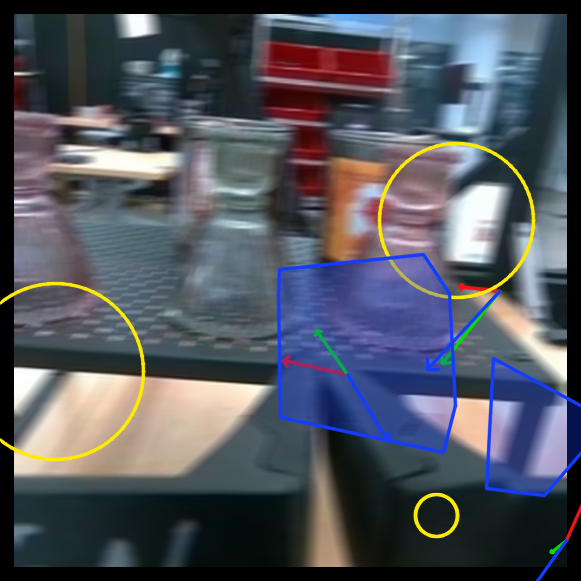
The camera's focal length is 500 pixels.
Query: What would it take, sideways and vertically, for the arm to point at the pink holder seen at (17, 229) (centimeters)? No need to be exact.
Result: left 12cm, then up 1cm
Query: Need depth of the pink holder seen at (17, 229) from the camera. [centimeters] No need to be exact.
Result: 22cm
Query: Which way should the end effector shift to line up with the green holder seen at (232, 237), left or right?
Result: left
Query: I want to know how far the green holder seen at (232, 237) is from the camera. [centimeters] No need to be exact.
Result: 23cm
